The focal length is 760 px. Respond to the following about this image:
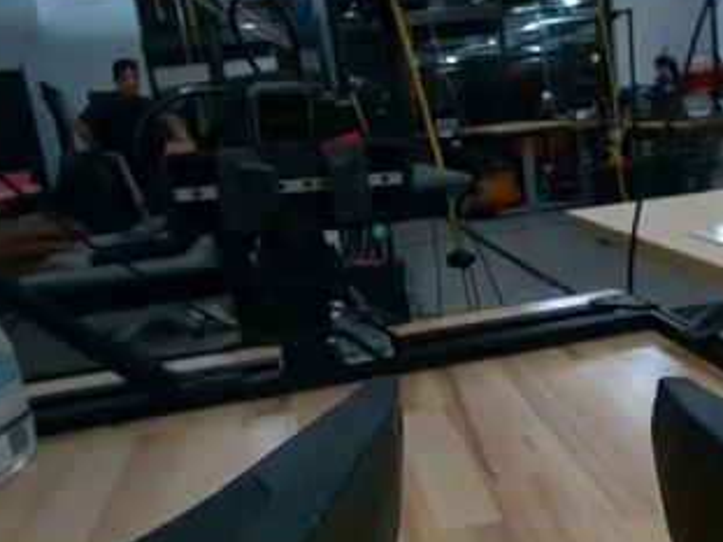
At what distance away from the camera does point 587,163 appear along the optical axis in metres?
5.206

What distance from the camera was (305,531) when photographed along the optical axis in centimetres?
6.4

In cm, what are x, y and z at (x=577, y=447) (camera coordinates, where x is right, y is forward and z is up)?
(15.8, 53.7, -12.9)

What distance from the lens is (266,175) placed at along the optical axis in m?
0.578

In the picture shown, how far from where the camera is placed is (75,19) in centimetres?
491.3

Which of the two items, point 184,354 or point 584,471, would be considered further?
point 184,354

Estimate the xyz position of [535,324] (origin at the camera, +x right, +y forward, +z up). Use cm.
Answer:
(18.7, 79.3, -5.7)

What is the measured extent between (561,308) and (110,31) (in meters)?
4.770

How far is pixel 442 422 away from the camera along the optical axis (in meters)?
0.618

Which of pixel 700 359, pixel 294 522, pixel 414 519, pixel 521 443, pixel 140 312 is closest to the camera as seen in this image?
pixel 294 522

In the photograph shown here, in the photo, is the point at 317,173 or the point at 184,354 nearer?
the point at 317,173

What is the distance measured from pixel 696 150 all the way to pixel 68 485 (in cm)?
467.3

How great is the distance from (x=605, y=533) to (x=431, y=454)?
0.537 feet

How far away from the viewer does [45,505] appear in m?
0.585

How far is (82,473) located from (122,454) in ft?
0.114

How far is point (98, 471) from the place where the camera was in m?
0.629

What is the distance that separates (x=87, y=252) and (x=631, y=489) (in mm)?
1109

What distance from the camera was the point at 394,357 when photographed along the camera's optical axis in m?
0.735

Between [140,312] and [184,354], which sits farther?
[140,312]

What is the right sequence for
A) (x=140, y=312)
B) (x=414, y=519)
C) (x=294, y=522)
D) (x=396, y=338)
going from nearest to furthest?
(x=294, y=522) < (x=414, y=519) < (x=396, y=338) < (x=140, y=312)

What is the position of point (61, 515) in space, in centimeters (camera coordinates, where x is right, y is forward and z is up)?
(-21.2, 56.8, -17.5)

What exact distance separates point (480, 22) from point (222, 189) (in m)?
5.135

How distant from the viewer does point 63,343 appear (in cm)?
75.3
